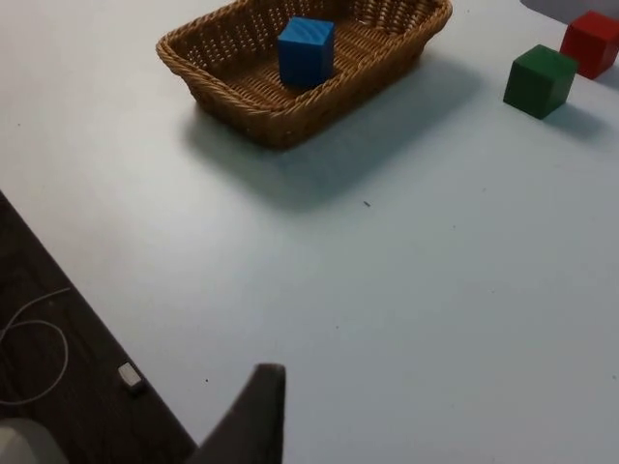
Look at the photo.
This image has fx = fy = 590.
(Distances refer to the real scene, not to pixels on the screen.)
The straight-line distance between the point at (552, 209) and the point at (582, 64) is 24.0 centimeters.
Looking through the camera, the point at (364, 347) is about 44.7 centimeters away.
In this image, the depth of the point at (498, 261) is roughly 50.3 centimeters.
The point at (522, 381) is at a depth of 42.9 centimeters.
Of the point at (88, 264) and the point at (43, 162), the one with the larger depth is the point at (43, 162).
